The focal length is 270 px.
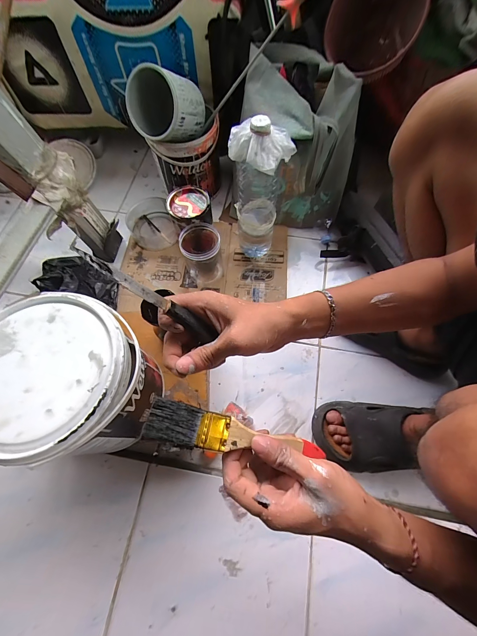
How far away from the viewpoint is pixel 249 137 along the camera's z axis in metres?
0.448

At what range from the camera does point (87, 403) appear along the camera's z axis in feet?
0.888

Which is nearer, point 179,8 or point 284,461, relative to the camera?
point 284,461

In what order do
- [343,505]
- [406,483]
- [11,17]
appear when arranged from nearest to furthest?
[343,505]
[406,483]
[11,17]

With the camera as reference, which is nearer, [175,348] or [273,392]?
[175,348]

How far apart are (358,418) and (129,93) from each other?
30.78 inches

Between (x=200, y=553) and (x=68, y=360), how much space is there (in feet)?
1.314

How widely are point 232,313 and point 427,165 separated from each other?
0.296 meters

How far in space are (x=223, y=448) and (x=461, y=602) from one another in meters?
0.240

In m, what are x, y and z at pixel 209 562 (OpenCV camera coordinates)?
(-0.048, 0.402, 0.449)

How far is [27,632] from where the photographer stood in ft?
1.388

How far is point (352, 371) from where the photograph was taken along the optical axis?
0.597 meters

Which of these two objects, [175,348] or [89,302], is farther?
[89,302]

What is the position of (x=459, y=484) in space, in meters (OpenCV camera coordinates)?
(0.139, 0.105, 0.173)

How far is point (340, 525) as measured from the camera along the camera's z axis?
0.210 metres

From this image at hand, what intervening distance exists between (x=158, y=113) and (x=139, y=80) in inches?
2.38

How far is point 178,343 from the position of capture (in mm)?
270

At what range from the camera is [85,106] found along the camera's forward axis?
75.9 cm

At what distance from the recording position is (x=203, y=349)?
0.255 metres

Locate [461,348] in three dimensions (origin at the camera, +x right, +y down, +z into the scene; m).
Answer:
(0.378, 0.052, 0.464)

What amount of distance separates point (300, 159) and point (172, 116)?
11.59 inches

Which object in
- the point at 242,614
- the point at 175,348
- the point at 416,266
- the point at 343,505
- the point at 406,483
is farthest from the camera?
the point at 406,483

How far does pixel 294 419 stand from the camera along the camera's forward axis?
56.6cm
